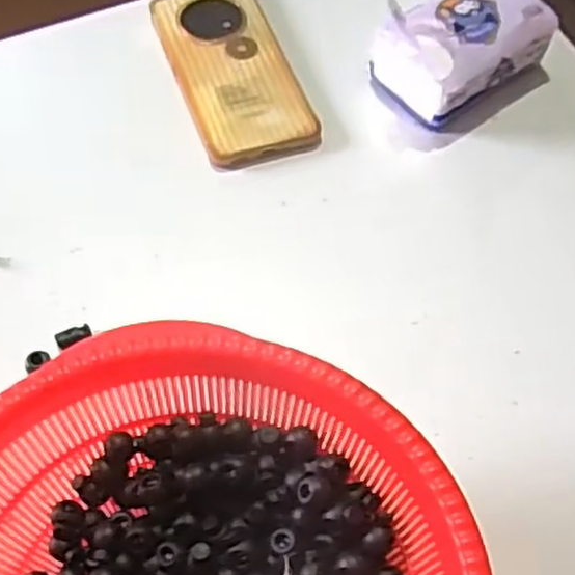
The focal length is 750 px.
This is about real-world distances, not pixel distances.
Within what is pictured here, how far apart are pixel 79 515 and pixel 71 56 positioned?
0.348 metres

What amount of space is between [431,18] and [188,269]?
22.7cm

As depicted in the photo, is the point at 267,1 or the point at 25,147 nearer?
the point at 25,147

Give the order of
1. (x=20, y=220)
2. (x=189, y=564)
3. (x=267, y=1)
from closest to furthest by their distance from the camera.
(x=189, y=564)
(x=20, y=220)
(x=267, y=1)

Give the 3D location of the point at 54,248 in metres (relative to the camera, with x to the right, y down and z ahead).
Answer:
(-0.142, -0.021, 0.467)

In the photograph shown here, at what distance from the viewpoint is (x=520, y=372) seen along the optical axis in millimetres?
430

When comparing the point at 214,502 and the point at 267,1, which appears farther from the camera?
the point at 267,1

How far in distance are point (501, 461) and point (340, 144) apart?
23.4 cm

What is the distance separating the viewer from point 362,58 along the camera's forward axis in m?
0.554

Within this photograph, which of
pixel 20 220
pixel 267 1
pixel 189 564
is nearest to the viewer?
pixel 189 564

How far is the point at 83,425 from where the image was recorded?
0.348 meters

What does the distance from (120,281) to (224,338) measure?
14.4 cm

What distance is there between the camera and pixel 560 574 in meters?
0.400

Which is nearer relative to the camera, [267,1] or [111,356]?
[111,356]

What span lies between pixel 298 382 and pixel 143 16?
35.9 cm

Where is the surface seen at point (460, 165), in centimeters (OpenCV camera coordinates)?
(11.1, -7.5, 50.9)

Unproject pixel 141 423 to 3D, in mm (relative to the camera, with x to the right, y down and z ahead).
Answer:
(-71, 67, 356)

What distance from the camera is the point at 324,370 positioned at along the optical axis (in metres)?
0.328

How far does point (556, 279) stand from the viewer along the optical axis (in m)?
0.457

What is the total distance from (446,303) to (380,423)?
0.526 ft

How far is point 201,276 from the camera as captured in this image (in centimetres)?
47.0

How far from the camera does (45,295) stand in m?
0.447

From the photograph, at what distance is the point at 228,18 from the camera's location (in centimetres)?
57.6
